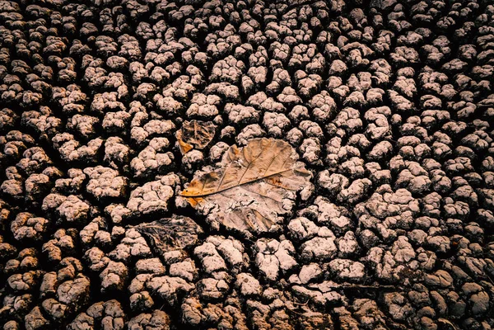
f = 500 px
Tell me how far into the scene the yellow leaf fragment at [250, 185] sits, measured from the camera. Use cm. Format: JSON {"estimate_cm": 59.6}
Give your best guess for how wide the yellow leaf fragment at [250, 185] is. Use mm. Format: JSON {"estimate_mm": 107}
